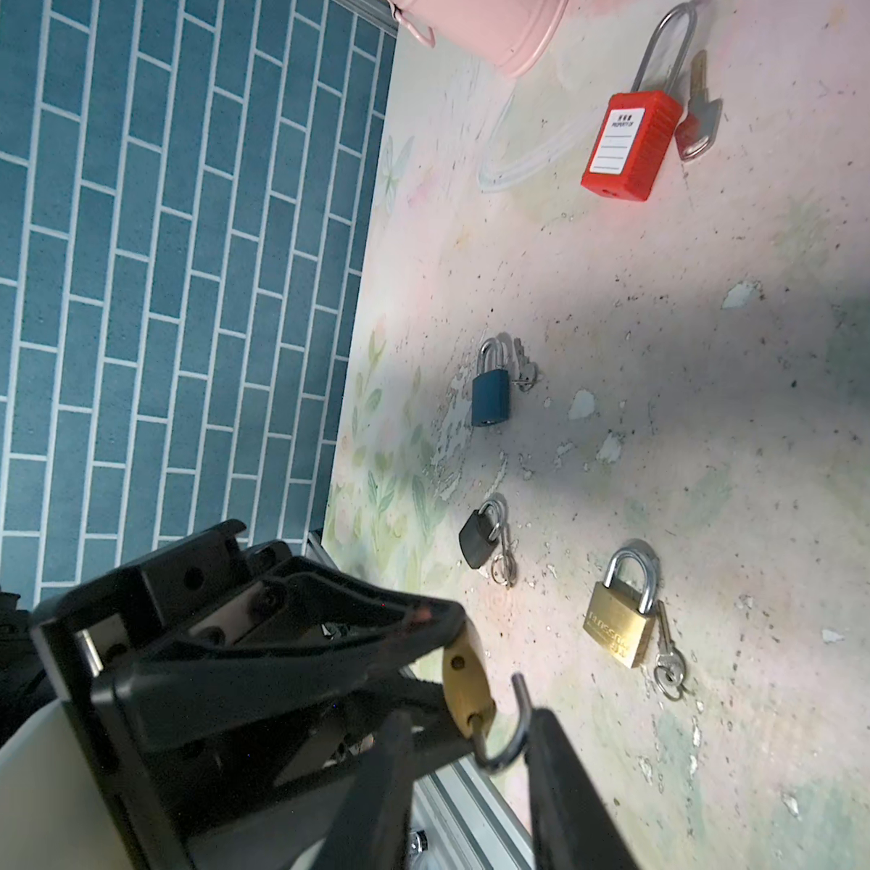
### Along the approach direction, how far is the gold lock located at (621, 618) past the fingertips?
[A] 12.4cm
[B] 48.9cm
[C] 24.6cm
[A] 12.4cm

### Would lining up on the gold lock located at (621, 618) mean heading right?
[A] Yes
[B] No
[A] Yes

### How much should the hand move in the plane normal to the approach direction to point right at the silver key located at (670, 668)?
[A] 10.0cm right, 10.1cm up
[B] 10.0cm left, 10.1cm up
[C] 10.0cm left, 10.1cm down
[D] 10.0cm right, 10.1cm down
[D] 10.0cm right, 10.1cm down

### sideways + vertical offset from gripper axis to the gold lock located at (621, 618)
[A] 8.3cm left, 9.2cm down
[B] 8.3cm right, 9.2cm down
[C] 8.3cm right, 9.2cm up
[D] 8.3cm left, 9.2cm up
[B] 8.3cm right, 9.2cm down

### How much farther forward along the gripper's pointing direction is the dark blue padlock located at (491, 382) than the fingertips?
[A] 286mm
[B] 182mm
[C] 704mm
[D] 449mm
[A] 286mm

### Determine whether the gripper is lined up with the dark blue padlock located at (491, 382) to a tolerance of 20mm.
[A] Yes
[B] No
[B] No

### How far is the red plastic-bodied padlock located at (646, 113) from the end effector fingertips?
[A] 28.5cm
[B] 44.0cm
[A] 28.5cm

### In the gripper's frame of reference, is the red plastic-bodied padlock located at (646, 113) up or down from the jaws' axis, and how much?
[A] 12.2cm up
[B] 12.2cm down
[A] 12.2cm up

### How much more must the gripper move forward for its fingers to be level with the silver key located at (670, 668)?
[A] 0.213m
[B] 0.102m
[B] 0.102m

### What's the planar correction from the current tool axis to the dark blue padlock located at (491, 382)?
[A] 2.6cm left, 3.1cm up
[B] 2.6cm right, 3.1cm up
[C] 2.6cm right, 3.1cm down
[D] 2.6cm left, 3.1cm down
[C] 2.6cm right, 3.1cm down

